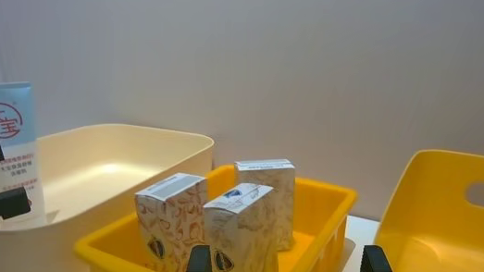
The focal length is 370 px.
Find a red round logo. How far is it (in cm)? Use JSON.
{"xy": [1, 120], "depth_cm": 38.3}
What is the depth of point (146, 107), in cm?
62.0
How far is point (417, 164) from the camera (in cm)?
40.6
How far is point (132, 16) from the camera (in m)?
0.566
